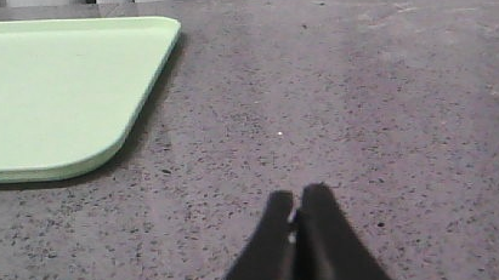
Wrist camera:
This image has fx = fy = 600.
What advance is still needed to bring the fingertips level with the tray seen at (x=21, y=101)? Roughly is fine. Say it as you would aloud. twenty-nine centimetres
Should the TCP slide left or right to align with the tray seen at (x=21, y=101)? left
